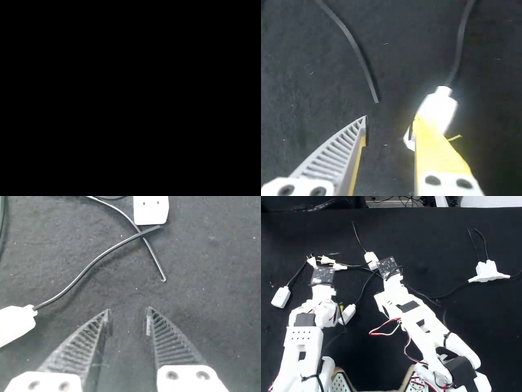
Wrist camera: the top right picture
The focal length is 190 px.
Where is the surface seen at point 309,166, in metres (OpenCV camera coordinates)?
(-0.034, 0.031, 0.081)

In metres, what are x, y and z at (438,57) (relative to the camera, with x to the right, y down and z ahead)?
(0.046, -0.034, 0.168)

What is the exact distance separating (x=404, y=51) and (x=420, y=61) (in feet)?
0.06

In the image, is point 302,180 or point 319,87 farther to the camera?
point 319,87

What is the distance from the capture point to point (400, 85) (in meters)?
0.17

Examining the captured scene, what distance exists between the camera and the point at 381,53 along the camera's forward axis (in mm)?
170

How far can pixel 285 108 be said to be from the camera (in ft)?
0.57

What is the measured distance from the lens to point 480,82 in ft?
0.55

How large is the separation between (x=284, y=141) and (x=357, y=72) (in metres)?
0.09

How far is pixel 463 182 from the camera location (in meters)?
0.07

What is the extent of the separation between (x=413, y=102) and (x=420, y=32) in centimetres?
6.3

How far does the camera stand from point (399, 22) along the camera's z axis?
0.559 feet

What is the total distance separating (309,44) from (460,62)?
13.9cm

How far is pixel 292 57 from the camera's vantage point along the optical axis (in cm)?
17.4

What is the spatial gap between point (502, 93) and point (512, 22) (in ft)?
0.21

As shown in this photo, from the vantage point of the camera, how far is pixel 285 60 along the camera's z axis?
17.4 cm

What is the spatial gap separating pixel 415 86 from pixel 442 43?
46 millimetres

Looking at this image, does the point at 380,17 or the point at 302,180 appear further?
the point at 380,17

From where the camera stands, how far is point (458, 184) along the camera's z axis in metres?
0.07

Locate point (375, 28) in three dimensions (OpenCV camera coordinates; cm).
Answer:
(-1.1, -6.1, 17.1)
